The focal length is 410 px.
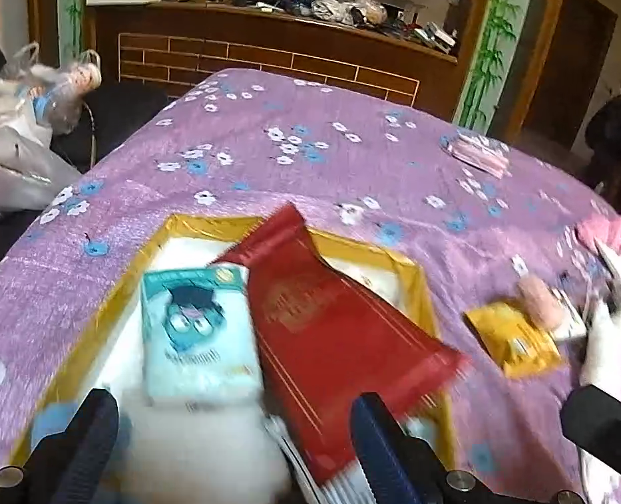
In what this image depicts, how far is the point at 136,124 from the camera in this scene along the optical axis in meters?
1.03

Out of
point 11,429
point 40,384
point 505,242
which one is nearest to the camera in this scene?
point 11,429

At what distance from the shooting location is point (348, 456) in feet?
0.52

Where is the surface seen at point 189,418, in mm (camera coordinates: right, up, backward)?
(-52, -74, -166)

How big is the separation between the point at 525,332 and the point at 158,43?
125.5 centimetres

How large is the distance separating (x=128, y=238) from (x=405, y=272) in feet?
0.67

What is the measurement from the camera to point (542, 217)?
0.53 meters

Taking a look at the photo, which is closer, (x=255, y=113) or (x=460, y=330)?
(x=460, y=330)

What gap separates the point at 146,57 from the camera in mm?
1135

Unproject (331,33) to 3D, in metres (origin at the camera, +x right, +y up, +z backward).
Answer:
(0.085, 0.632, -1.074)

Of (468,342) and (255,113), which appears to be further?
(255,113)

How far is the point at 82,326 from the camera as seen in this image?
22.1 centimetres

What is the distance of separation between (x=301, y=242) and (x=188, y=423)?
12.6 cm

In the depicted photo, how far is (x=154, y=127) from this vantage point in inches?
17.14

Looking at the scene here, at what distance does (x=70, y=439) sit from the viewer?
0.07m

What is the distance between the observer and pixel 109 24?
1.07m

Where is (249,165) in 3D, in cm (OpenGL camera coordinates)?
(-6.2, 9.2, -42.6)

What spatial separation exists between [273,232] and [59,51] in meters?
1.52

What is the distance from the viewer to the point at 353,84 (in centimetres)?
116.5

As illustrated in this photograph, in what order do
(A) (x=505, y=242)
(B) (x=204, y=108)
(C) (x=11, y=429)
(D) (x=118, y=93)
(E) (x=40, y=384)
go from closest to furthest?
1. (C) (x=11, y=429)
2. (E) (x=40, y=384)
3. (A) (x=505, y=242)
4. (B) (x=204, y=108)
5. (D) (x=118, y=93)

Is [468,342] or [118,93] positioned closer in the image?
[468,342]

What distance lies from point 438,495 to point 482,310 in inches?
10.58

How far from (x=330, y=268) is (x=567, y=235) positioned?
0.45 m
